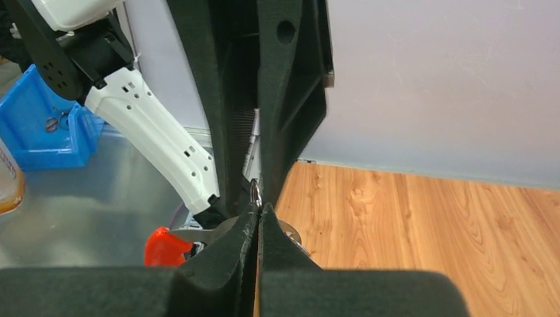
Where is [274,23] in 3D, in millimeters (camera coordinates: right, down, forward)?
(-2, -55, 140)

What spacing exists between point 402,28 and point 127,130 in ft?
1.539

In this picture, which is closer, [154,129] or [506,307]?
[154,129]

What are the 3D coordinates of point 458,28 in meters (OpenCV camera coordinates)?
(0.298, -0.216, 0.577)

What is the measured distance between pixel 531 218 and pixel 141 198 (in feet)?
2.364

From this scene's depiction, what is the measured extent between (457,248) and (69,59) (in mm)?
625

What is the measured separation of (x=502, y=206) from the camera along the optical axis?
65.1cm

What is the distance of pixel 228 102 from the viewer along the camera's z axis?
0.532ft

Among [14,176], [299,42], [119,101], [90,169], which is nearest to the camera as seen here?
[299,42]

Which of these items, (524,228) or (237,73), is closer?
(237,73)

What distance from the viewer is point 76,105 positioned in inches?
25.14

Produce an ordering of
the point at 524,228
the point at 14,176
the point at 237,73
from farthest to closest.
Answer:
the point at 524,228, the point at 14,176, the point at 237,73

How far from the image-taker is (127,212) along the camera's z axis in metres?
0.593

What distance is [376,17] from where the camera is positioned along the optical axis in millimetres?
581

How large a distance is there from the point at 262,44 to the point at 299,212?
49.5 cm

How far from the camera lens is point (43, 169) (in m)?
0.660

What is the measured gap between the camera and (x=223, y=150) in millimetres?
161

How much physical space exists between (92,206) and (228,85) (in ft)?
1.802

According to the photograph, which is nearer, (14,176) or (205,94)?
(205,94)

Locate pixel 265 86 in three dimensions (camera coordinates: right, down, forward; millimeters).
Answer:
(-6, -30, 145)

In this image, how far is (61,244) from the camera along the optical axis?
538mm

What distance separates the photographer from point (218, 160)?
16.4cm

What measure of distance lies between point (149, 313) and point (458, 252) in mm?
636
